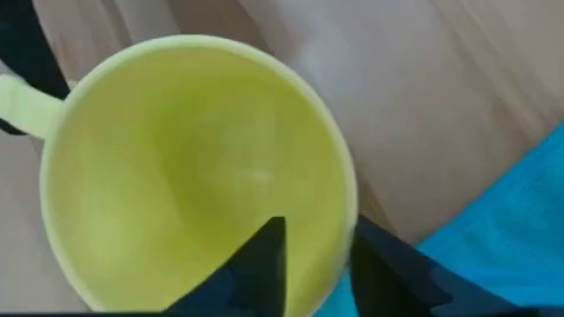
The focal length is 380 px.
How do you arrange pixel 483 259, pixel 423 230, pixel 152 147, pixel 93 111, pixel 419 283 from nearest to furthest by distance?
1. pixel 419 283
2. pixel 93 111
3. pixel 152 147
4. pixel 483 259
5. pixel 423 230

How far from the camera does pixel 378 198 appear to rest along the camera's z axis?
0.18 metres

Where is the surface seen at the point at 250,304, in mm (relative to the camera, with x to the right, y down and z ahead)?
(-5, 23, 60)

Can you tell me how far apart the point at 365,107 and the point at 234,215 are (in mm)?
87

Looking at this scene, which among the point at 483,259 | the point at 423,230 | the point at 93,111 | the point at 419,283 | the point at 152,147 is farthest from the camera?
the point at 423,230

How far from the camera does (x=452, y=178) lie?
0.17m

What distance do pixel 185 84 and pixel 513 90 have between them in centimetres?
14.1

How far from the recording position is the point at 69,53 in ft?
0.86

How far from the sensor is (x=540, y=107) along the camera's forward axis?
0.537 ft

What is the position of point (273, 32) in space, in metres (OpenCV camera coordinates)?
(-0.005, -0.069, 0.210)

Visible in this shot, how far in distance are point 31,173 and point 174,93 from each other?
0.21m

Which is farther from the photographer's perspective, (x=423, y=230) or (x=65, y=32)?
(x=65, y=32)

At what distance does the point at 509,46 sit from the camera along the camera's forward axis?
0.17 m

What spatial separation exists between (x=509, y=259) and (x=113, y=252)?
147mm

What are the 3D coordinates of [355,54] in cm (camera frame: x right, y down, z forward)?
(3.7, -5.2, 19.4)

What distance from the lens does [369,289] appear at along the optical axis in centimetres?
8.1

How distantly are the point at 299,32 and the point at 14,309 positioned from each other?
271mm

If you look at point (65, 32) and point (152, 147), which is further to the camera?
point (65, 32)

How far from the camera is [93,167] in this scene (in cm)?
11.5

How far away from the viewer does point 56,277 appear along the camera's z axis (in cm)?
25.3

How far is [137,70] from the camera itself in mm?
104

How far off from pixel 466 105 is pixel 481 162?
2.7 cm

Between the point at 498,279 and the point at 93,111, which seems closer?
the point at 93,111
